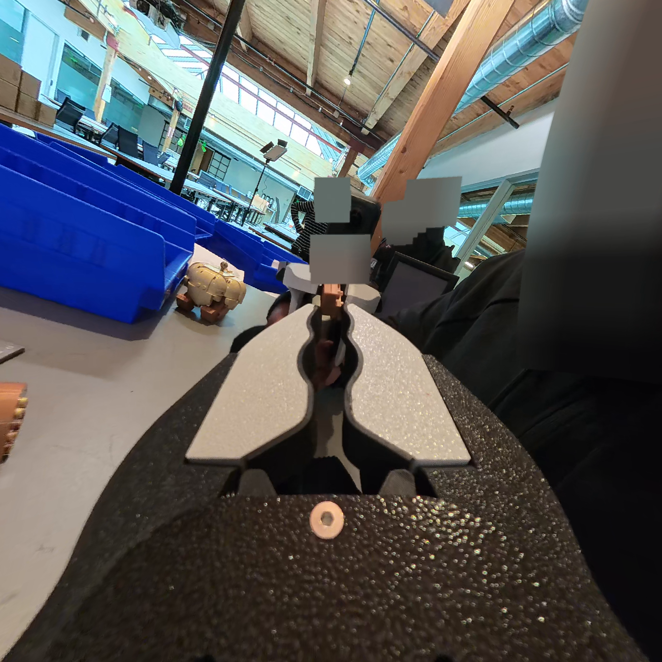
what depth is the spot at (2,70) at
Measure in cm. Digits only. 167.4
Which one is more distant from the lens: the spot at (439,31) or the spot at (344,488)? spot at (439,31)
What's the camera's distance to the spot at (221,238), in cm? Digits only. 86.7
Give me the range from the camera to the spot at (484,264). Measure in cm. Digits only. 39.0
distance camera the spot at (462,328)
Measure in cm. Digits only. 35.5
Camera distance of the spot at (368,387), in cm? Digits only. 8.1
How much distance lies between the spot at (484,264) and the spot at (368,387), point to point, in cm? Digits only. 38.6
